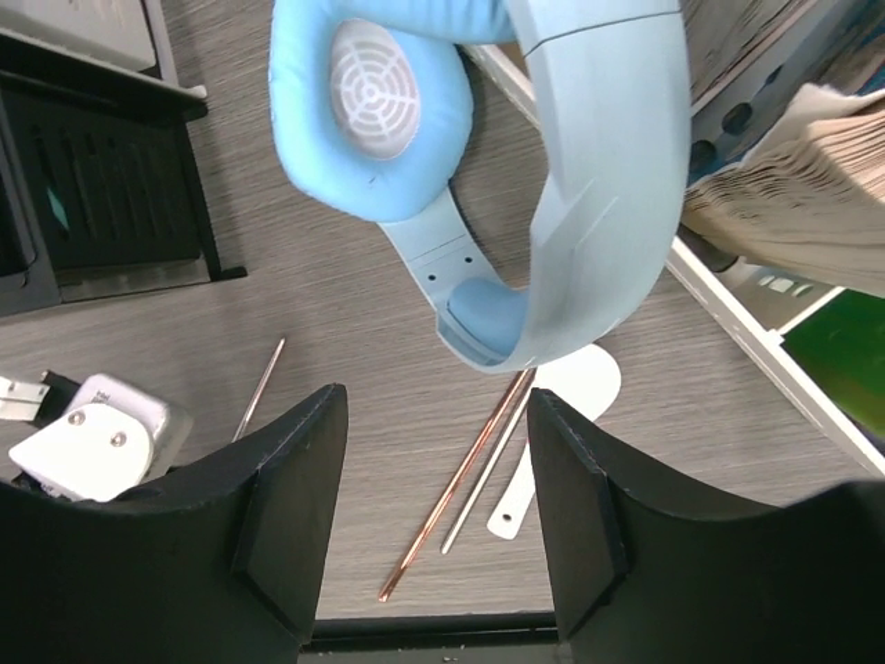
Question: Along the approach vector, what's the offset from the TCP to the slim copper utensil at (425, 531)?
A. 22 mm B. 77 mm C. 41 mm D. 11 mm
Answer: C

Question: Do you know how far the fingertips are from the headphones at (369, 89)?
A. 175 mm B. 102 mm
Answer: A

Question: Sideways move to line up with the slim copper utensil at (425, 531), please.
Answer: 10 mm to the left

